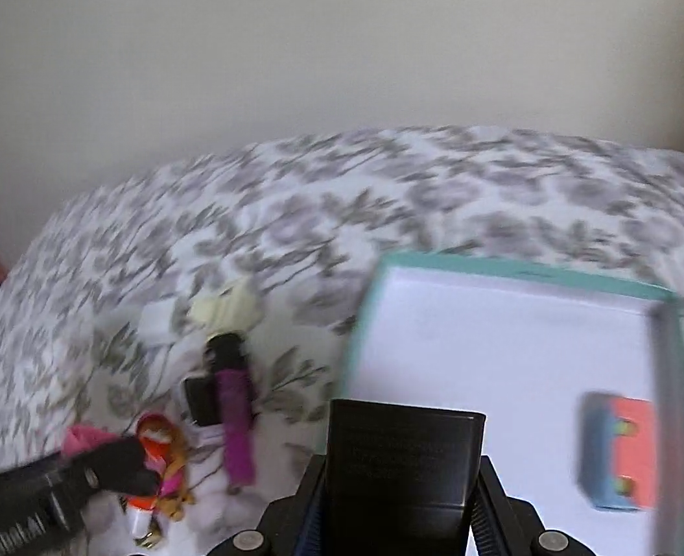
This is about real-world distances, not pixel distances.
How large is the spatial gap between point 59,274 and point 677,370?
2.551 feet

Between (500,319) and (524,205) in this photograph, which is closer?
(500,319)

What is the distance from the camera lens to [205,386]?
0.858 ft

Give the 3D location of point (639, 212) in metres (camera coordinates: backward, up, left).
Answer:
(-0.318, 0.083, -0.290)

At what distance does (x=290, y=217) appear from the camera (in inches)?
16.51

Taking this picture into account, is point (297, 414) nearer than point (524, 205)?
Yes

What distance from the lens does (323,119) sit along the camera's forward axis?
1.751ft

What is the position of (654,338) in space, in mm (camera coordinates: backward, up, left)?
(-230, -34, -232)

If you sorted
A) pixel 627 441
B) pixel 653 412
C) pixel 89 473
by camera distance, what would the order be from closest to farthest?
pixel 89 473, pixel 627 441, pixel 653 412

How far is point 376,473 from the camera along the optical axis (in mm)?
92

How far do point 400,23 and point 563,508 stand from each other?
0.516 metres

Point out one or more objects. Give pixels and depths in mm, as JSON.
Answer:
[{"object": "purple stick", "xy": [236, 423], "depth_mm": 251}, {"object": "orange-and-blue toy block", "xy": [619, 462], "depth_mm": 167}, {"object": "cream clip", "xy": [227, 309], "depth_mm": 316}, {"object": "black block", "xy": [204, 400], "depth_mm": 255}, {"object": "plain pale wall", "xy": [324, 34], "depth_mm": 452}, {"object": "grey floral cloth", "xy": [454, 189], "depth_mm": 390}]

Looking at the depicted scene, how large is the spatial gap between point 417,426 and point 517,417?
16.6cm

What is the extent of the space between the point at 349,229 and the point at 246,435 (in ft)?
0.699

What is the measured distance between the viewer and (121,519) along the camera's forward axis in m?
0.244

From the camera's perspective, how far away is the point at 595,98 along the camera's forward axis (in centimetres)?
39.5

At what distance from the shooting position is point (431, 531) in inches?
3.34

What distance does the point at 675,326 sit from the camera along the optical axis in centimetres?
21.2
